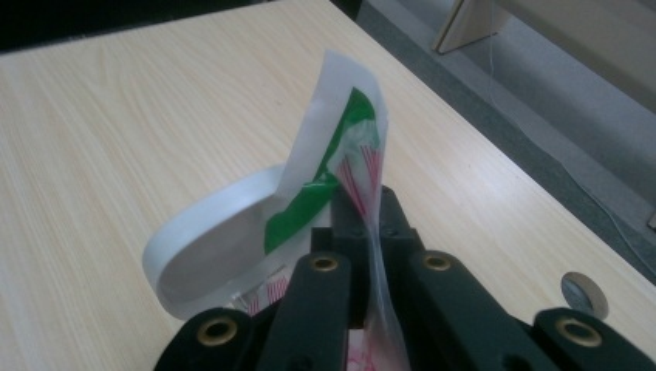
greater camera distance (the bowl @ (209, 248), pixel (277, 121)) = pixel (277, 121)
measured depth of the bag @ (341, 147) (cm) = 10
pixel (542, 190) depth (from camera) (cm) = 40
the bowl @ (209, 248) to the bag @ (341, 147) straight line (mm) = 59
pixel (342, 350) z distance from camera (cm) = 5
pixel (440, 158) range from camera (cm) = 39
